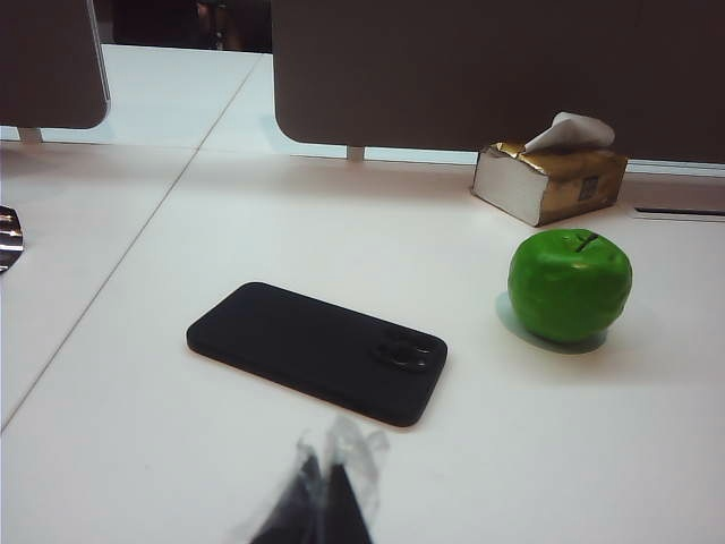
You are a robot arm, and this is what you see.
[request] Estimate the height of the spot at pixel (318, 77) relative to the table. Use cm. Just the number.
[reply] 10.1
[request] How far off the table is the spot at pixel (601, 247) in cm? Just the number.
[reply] 7.0
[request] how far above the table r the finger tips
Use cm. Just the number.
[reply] 14.5
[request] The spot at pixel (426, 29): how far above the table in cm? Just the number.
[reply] 15.9
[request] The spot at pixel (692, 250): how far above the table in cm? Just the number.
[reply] 0.0
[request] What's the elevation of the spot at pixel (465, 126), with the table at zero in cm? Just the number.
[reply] 5.4
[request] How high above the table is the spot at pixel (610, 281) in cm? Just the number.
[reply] 5.9
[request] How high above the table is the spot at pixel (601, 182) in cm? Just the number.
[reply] 3.4
